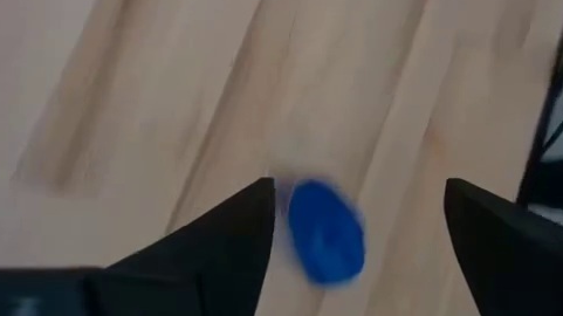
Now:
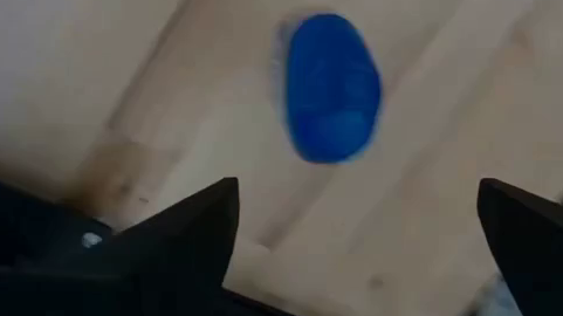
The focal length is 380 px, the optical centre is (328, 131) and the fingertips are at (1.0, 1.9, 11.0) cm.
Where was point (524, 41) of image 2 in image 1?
[435, 138]
